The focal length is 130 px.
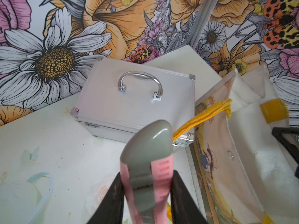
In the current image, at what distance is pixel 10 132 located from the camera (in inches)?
14.60

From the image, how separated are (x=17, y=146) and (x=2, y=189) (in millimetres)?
101

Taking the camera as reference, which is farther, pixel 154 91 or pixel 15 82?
pixel 15 82

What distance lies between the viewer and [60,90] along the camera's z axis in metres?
0.407

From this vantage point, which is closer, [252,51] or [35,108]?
[35,108]

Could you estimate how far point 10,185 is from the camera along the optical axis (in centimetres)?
32.3

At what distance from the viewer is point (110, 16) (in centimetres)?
33.1

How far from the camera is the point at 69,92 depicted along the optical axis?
43.4cm

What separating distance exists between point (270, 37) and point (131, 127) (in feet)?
1.723

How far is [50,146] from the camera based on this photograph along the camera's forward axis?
1.208ft

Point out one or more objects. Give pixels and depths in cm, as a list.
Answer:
- silver case (103,97): 27.2 cm

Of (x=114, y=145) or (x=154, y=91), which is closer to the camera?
(x=154, y=91)

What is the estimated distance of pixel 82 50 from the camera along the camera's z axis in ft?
1.158

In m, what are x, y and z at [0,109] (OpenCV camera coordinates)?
(-0.409, -0.007, 0.339)

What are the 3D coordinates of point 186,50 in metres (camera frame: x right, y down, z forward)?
(0.179, -0.280, 0.603)

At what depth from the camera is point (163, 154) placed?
7.6 cm

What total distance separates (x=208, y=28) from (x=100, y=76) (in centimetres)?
54.3

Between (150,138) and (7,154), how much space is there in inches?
19.37
